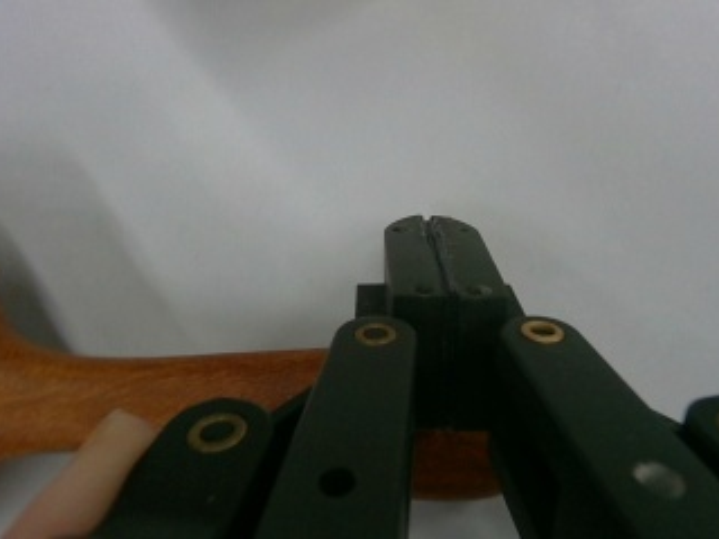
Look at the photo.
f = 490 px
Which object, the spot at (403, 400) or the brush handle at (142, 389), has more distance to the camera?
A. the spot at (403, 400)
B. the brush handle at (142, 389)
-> B. the brush handle at (142, 389)
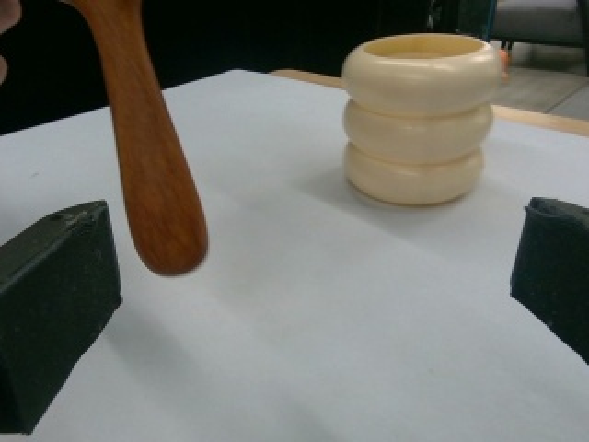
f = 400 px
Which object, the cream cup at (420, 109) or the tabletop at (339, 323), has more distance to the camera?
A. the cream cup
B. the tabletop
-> A. the cream cup
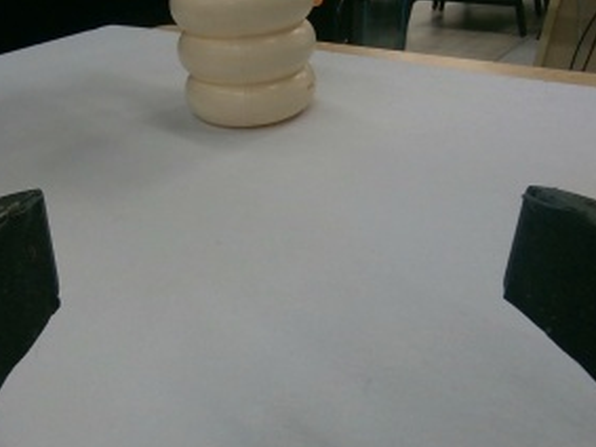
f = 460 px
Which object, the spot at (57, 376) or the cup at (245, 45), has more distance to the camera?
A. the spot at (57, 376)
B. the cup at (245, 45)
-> B. the cup at (245, 45)
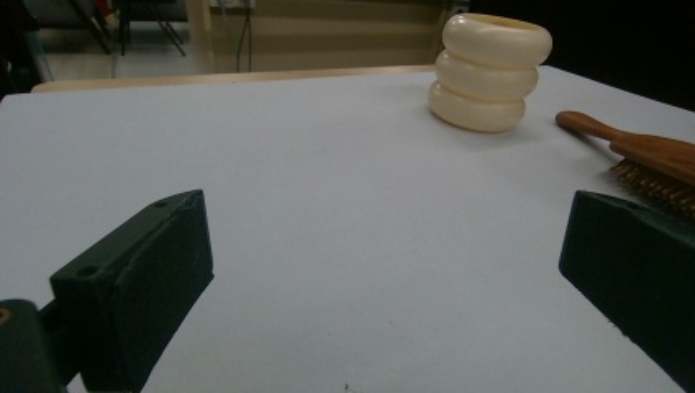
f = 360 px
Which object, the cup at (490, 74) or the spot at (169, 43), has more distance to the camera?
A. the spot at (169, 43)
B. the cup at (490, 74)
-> A. the spot at (169, 43)
